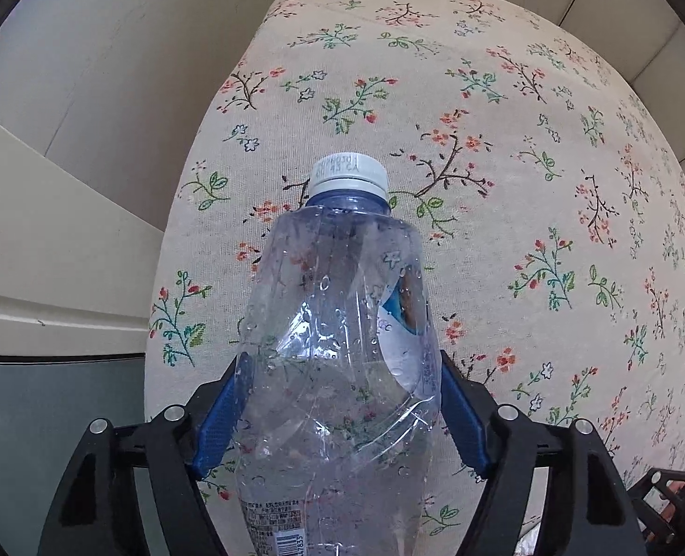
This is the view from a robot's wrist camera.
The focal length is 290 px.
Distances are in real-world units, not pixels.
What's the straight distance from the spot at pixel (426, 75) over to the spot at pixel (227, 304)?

18.0 cm

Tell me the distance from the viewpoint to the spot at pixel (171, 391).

11.8 cm

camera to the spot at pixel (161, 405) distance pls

11.7 cm

